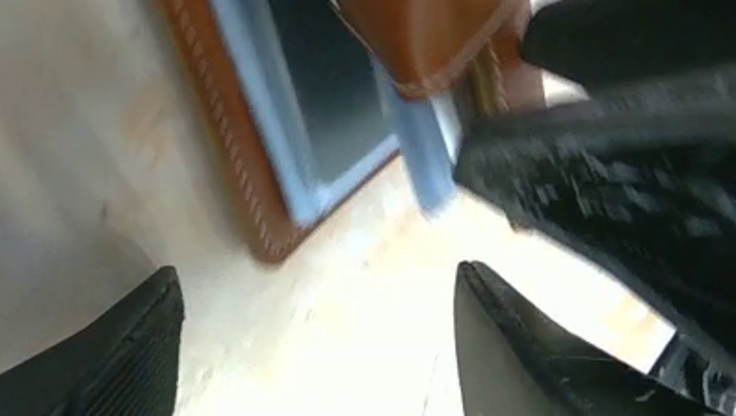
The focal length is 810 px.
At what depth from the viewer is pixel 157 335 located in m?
0.120

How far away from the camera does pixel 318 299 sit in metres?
0.184

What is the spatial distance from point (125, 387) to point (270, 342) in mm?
74

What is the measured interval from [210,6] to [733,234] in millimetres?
90

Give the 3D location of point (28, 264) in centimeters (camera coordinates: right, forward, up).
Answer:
(-5.6, 13.0, -0.9)

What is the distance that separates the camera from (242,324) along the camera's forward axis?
16.8 cm

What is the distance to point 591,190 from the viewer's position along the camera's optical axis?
110 mm

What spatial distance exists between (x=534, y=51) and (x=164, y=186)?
7.1cm

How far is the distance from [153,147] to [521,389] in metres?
0.079

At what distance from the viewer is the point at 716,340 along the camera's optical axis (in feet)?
0.374

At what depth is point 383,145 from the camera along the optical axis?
0.594 feet

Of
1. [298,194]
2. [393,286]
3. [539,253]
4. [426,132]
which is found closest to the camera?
[426,132]

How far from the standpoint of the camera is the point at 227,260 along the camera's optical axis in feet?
0.530

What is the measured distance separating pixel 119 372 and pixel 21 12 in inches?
2.38

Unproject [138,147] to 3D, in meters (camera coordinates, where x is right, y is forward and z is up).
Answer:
(-0.041, 0.141, 0.011)

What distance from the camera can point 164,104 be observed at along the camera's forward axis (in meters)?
0.143

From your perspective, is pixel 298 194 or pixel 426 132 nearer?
pixel 426 132

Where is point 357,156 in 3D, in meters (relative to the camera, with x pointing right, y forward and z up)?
(-0.002, 0.174, 0.011)

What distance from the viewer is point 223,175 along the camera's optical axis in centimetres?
15.6

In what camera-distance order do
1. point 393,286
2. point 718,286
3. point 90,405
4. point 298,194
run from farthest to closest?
point 393,286 > point 298,194 > point 718,286 > point 90,405

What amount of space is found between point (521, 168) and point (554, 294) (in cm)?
16.1

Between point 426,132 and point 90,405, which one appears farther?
point 426,132

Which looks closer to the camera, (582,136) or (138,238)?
(582,136)
